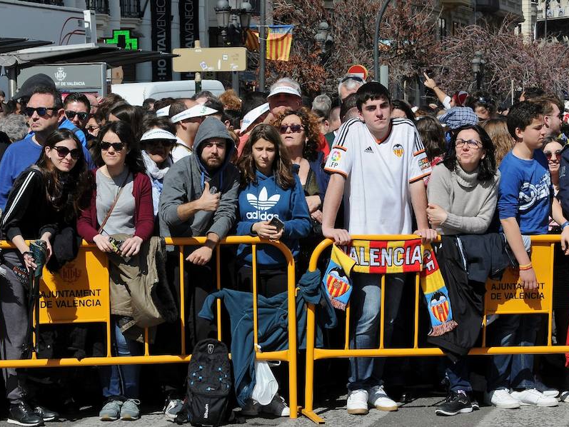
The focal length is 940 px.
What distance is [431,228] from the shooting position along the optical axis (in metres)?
6.49

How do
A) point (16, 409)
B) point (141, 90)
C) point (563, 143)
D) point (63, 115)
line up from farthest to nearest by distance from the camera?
point (141, 90), point (563, 143), point (63, 115), point (16, 409)

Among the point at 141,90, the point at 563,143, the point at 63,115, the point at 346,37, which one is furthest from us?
the point at 346,37

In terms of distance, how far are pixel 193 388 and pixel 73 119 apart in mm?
3947

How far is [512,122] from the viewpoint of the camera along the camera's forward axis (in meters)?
6.65

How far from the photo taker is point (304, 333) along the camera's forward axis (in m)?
6.29

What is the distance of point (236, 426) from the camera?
19.9 feet

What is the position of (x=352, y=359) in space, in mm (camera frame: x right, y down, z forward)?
(462, 995, 6443)

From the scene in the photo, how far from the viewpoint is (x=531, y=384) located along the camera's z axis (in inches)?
259

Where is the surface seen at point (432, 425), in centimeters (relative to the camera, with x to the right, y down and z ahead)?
(94, 135, 602)

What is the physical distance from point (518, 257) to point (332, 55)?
29444mm

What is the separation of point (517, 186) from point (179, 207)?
2.29 meters

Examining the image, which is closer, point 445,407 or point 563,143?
point 445,407

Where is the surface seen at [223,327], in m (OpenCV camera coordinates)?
(-0.41, 0.78, 6.43)

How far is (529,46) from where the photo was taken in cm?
5303

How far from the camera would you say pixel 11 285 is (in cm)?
606

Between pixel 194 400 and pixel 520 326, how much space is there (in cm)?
234

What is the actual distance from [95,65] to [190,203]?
454 inches

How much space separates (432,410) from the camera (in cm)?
638

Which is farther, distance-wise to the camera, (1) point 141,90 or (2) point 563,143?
(1) point 141,90

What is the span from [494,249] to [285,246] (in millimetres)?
1405

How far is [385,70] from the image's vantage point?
16898 mm

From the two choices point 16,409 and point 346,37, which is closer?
point 16,409
